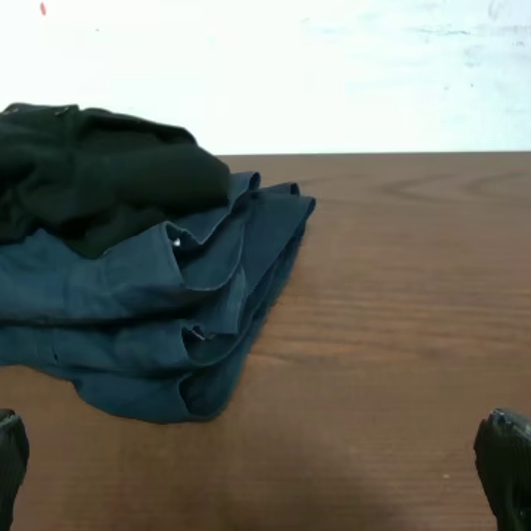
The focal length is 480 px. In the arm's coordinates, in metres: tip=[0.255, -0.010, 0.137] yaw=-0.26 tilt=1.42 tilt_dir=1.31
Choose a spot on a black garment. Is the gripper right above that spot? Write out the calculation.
Black garment: pixel (89, 174)
Spot straight below the gripper: below the image
Offset right in the image ~ -0.104 m
Offset up in the image ~ 0.219 m
Image right, in the arm's axes = (cos(yaw), sin(yaw)) = (cos(-0.26), sin(-0.26)) = (0.966, -0.257)
Image up, in the arm's axes = (-sin(yaw), cos(yaw)) = (0.257, 0.966)
Move = offset right * image right + offset up * image up = -0.104 * (0.966, -0.257) + 0.219 * (0.257, 0.966) = (-0.044, 0.238) m
New position = tip + move = (0.255, -0.010) + (-0.044, 0.238) = (0.211, 0.228) m
Length of the move = sqrt((-0.044)**2 + 0.238**2) = 0.242 m
Lined up (within 0.02 m)? 0.242 >= 0.02, so no
